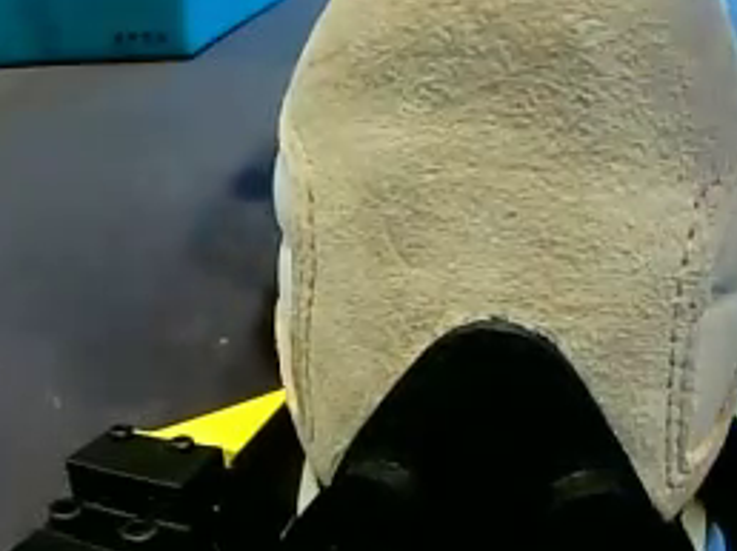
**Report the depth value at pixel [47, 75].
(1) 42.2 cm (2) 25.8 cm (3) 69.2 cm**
1

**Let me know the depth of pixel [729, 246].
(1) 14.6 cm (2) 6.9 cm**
2

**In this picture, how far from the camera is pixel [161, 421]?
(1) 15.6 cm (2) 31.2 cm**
1

